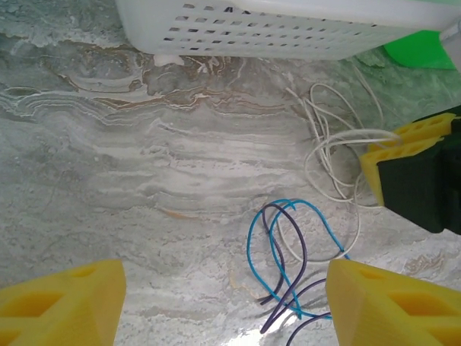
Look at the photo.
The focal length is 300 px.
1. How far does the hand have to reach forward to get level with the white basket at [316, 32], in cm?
The white basket at [316, 32]: 13.9 cm.
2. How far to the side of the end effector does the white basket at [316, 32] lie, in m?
It comes to 0.058 m right.
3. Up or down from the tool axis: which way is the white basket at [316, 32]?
Shift up.
